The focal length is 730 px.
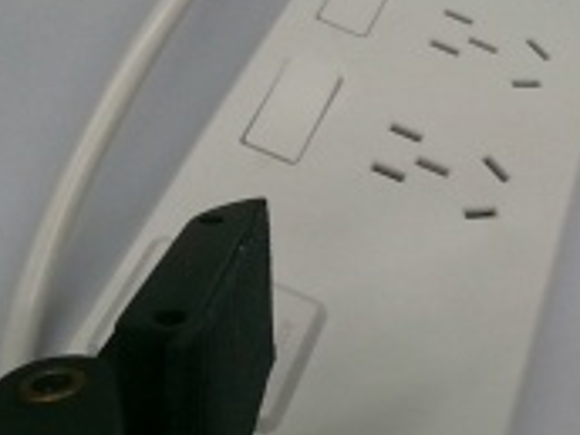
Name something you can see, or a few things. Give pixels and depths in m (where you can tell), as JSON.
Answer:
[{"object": "power strip", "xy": [440, 99], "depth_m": 0.181}, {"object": "cable", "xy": [109, 133]}]

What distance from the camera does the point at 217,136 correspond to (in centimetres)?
17.0

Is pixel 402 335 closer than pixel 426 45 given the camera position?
Yes

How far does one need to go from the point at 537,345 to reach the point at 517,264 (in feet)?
0.09

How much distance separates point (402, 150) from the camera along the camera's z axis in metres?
0.17

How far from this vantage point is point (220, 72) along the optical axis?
0.695ft

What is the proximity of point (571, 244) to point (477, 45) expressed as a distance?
0.194 ft

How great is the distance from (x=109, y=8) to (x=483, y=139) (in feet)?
0.37

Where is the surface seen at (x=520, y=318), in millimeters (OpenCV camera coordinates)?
(50, 22, 152)

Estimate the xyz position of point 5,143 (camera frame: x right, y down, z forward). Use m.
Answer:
(-0.069, -0.018, 0.193)

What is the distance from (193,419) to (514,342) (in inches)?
3.69

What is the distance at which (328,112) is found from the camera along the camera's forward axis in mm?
175

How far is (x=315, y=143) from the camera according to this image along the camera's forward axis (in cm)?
17.0

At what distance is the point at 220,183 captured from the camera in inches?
6.42

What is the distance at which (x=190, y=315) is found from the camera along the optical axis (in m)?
0.08

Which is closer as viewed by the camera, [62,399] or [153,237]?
[62,399]

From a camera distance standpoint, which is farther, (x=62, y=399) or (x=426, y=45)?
(x=426, y=45)

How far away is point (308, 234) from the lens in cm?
15.9
